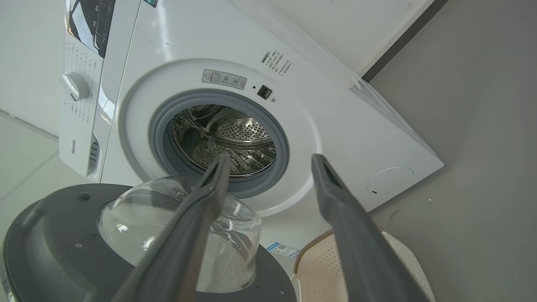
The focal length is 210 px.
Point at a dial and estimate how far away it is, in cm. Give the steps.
Position in the image: (77, 87)
Opposite edges: (67, 90), (85, 80)
Apparent size = sqrt((85 - 67)**2 + (90 - 80)**2) = 21 px
Real size ~ 4.2 cm
Depth = focal length * real size / apparent size = 210 * 4.2 / 21 = 42.0 cm
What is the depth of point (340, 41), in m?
0.854
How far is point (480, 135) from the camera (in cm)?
47.1
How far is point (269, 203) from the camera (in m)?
0.628
